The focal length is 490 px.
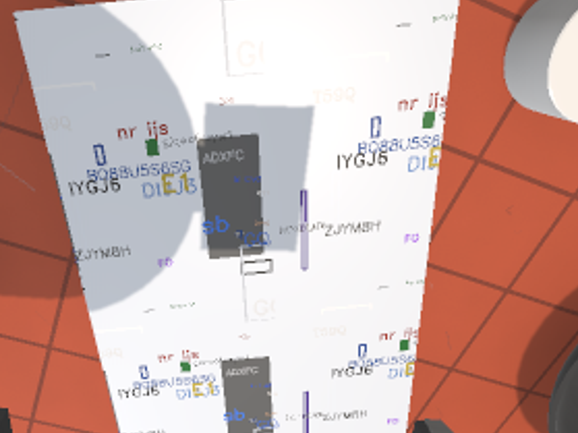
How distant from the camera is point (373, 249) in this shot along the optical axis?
19.1 centimetres

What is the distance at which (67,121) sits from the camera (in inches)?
6.10

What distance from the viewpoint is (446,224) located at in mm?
208

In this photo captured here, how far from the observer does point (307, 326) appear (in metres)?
0.200

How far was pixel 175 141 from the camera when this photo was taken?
164 millimetres

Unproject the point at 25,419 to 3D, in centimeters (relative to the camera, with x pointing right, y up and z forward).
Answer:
(-12.3, -9.5, 20.9)

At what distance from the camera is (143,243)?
174mm

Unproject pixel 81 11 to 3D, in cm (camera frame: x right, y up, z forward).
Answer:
(-6.1, 6.0, 14.5)

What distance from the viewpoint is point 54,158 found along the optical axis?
6.23 inches

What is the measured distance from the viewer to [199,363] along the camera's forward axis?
0.198m

